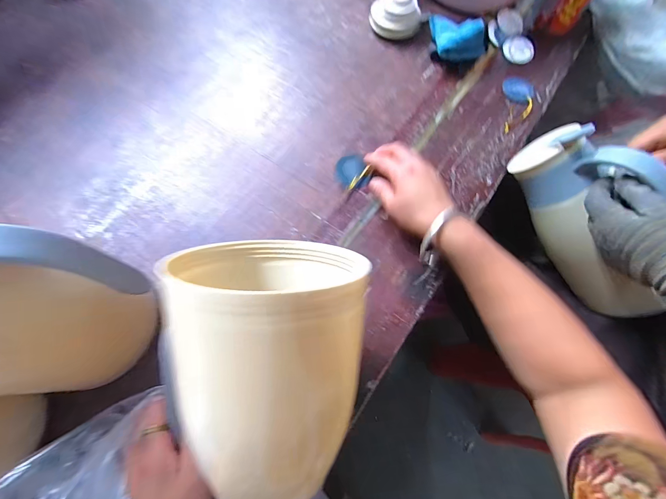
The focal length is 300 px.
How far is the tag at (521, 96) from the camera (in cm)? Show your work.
Edges: (505, 79), (508, 132)
True size ≈ 8.6 cm
Apparent size = sqrt((508 - 505)^2 + (132 - 79)^2) = 53 px
Distance from the camera = focal length * true size / apparent size = 300 * 8.6 / 53 = 48.7 cm
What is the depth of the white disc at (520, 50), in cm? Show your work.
Edges: (501, 50), (534, 50)
True size ≈ 5.7 cm
Apparent size = 534 - 501 = 33 px
Distance from the camera = focal length * true size / apparent size = 300 * 5.7 / 33 = 51.8 cm
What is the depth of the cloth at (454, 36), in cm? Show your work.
Edges: (431, 38), (485, 38)
True size ≈ 9.0 cm
Apparent size = 485 - 431 = 54 px
Distance from the camera = focal length * true size / apparent size = 300 * 9.0 / 54 = 50.0 cm
